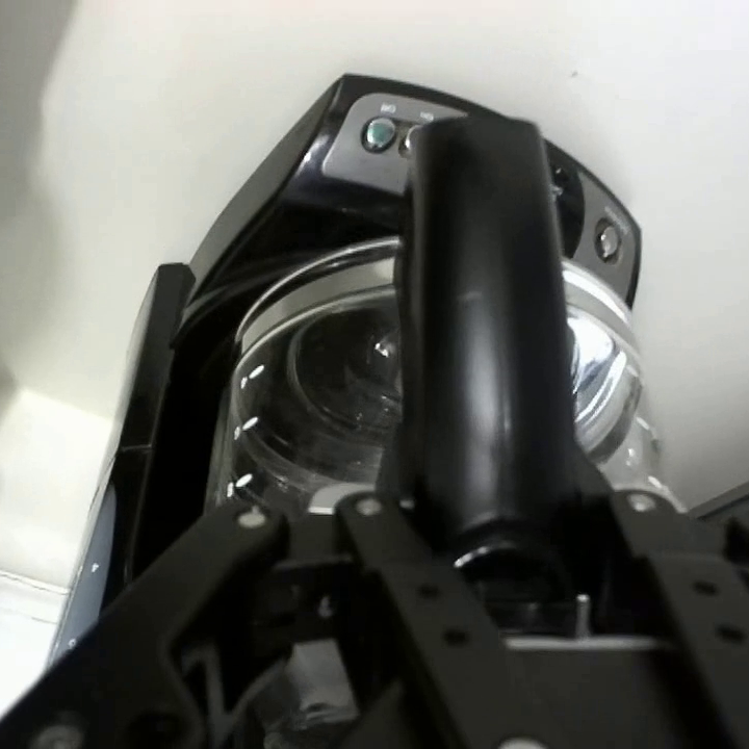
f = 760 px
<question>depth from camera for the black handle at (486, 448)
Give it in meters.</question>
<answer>0.14 m.</answer>
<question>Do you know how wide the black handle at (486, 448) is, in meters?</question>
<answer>I'd say 0.03 m.</answer>
